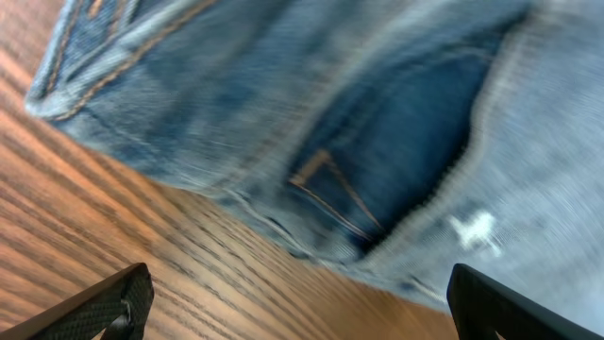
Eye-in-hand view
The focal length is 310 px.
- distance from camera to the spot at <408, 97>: 4 inches.
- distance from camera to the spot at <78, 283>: 4 inches.
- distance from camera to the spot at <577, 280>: 8 inches.
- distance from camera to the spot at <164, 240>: 4 inches.
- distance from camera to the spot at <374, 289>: 6 inches.
